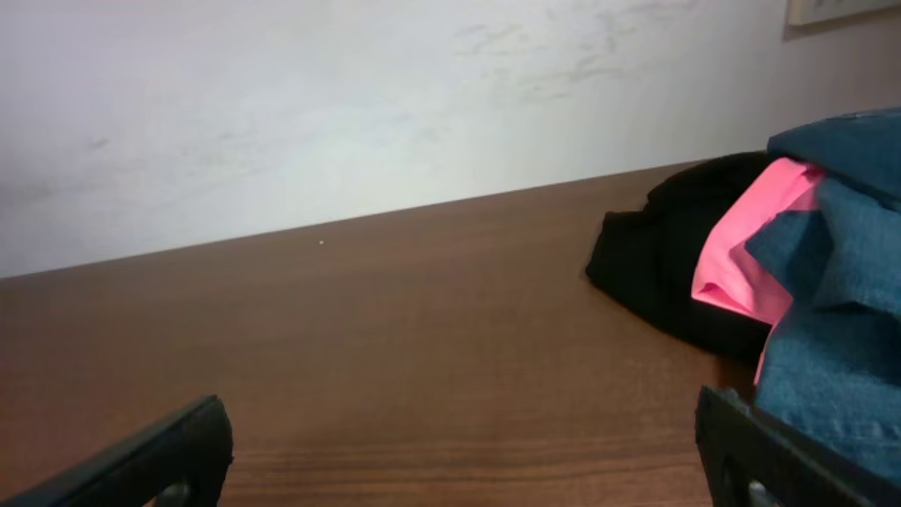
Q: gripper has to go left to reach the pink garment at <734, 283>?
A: no
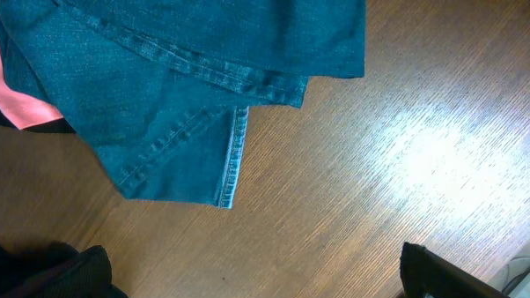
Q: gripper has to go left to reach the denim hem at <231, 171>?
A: yes
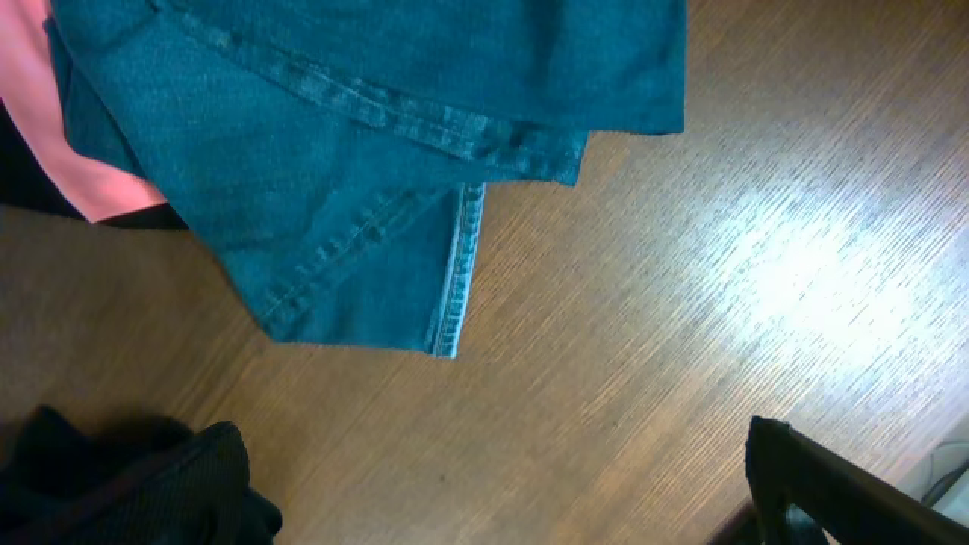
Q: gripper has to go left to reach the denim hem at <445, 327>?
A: yes
